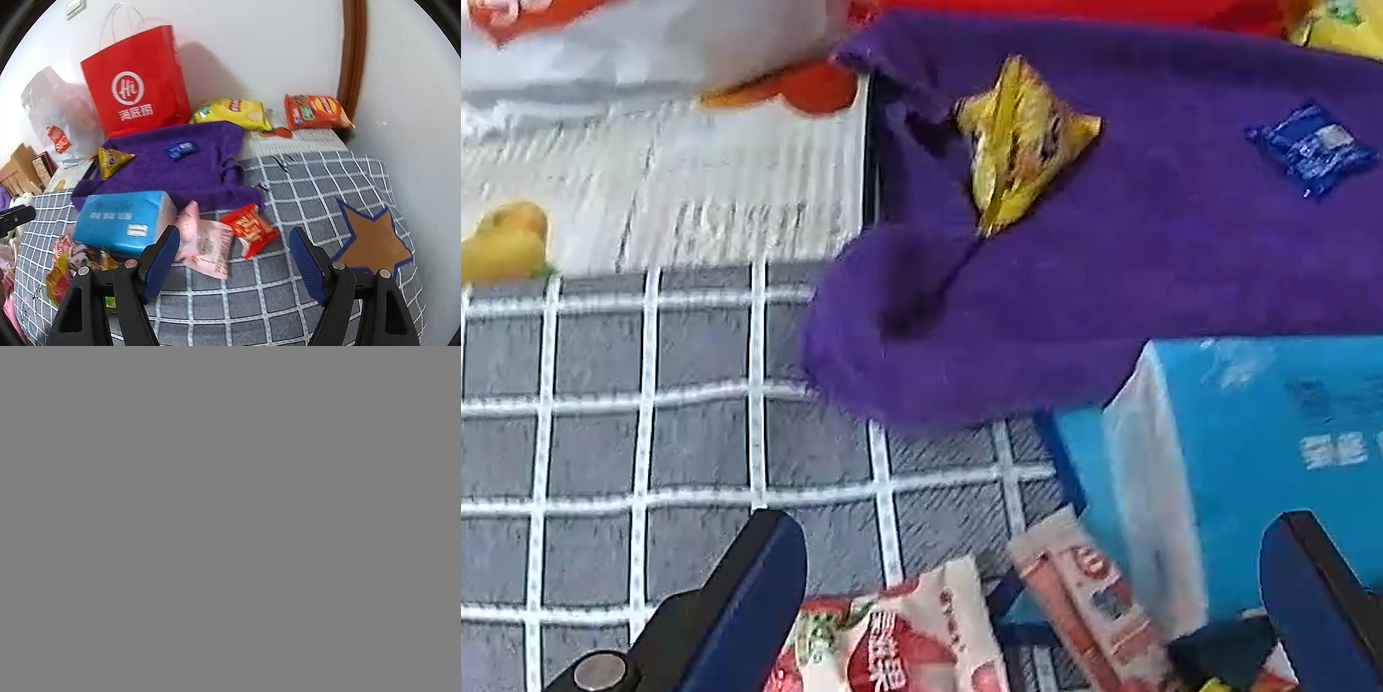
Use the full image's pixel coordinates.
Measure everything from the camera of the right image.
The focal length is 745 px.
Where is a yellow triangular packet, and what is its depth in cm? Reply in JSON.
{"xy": [1016, 140], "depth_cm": 28.7}
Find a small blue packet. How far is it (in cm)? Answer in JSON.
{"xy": [1311, 148], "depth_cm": 35.3}
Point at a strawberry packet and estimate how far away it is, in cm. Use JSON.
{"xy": [885, 679], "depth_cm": 18.7}
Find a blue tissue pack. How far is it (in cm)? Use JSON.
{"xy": [1324, 454], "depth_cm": 20.2}
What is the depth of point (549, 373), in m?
0.234
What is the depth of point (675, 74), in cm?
31.8
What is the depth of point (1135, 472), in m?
0.232
